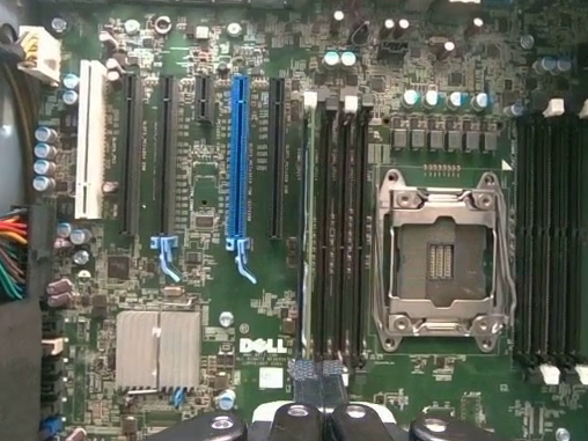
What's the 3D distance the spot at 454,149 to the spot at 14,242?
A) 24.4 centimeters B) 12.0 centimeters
A)
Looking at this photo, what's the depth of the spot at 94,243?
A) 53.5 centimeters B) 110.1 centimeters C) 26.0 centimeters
C)
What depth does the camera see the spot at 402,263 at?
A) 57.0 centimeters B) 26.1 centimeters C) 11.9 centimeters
B)
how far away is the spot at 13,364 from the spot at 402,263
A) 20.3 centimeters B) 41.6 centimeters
A)
